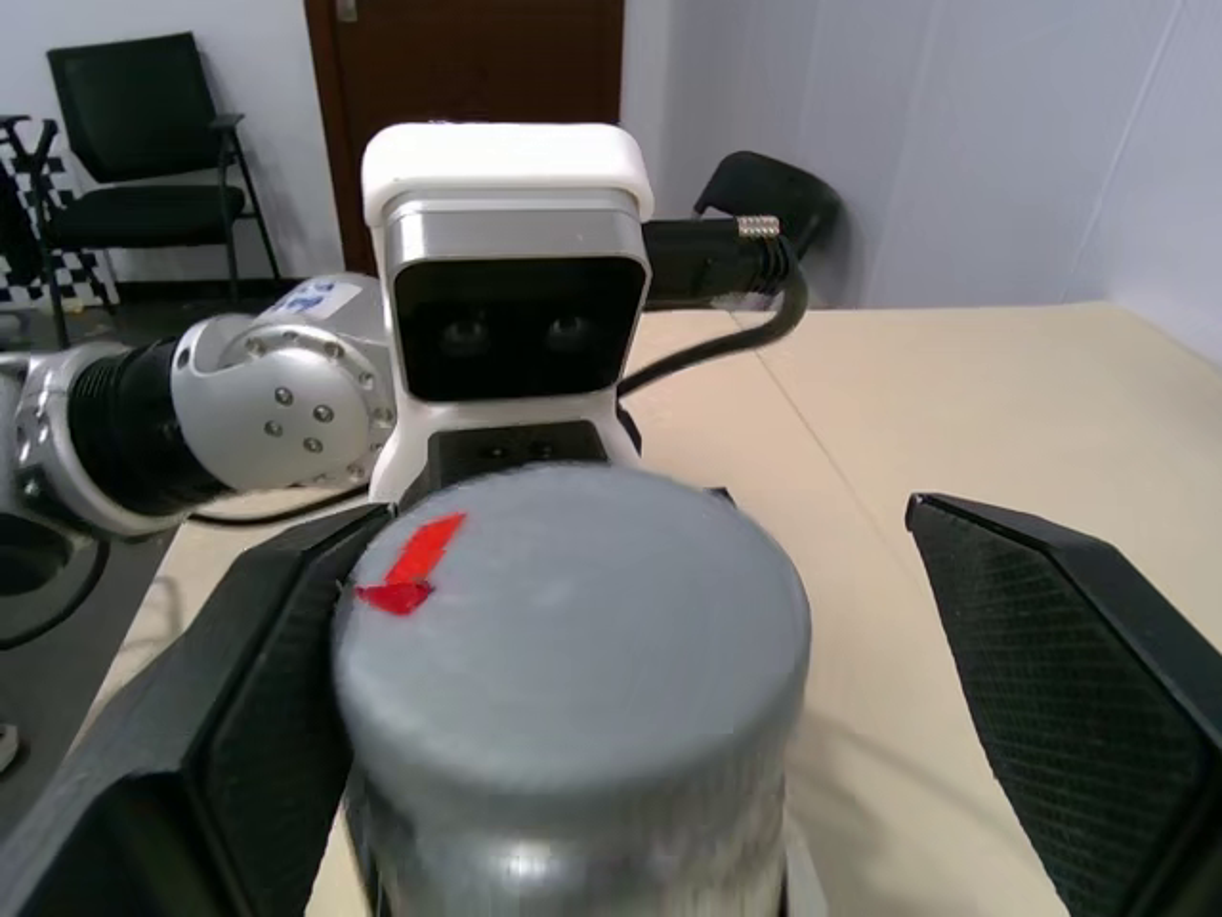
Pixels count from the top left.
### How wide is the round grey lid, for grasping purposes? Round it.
~5 cm.

